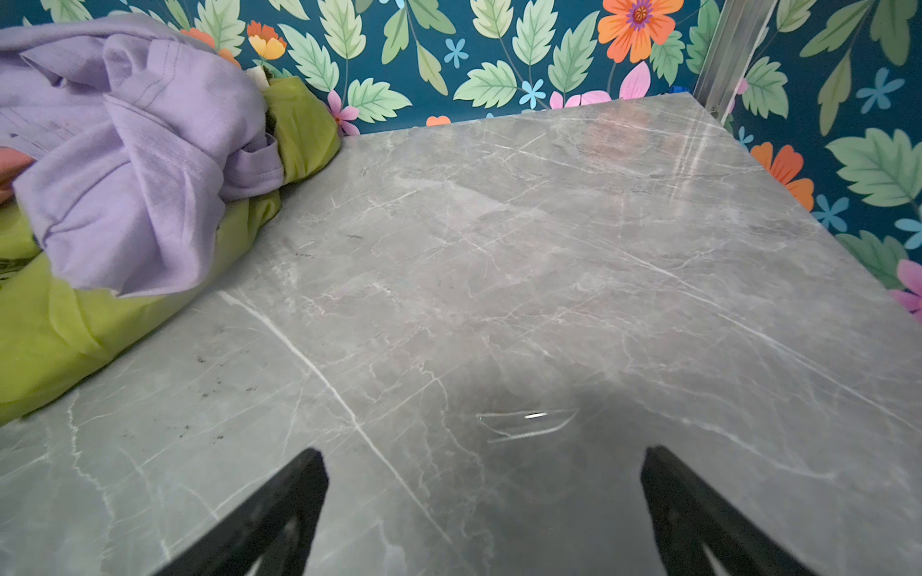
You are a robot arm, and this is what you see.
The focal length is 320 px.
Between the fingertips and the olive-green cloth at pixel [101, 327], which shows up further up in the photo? the olive-green cloth at pixel [101, 327]
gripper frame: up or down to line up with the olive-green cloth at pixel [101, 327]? down
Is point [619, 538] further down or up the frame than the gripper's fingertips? down
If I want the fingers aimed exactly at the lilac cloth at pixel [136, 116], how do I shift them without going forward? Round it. 23cm left, 8cm up
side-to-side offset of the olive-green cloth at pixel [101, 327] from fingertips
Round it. 24cm left
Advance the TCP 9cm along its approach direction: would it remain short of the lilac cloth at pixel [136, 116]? yep
